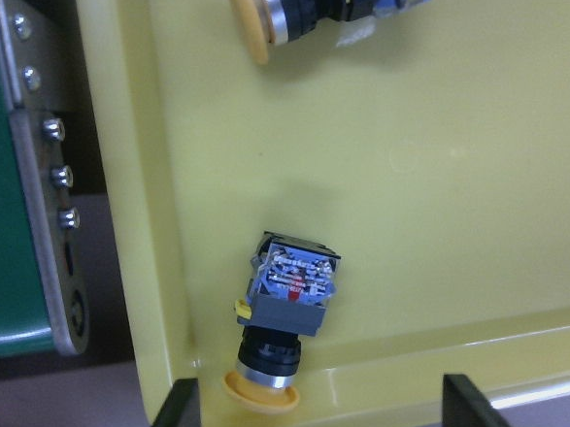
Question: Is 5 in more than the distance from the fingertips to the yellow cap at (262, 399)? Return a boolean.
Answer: True

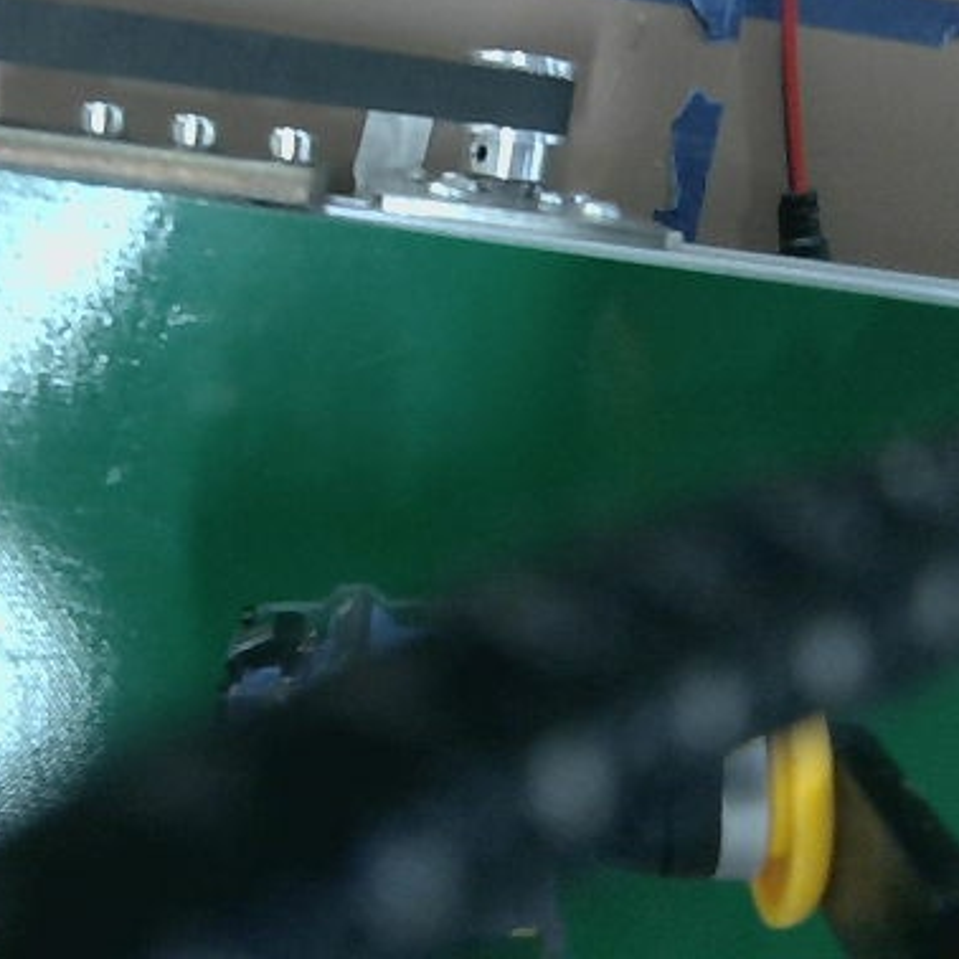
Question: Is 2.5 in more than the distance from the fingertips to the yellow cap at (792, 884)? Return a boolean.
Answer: True

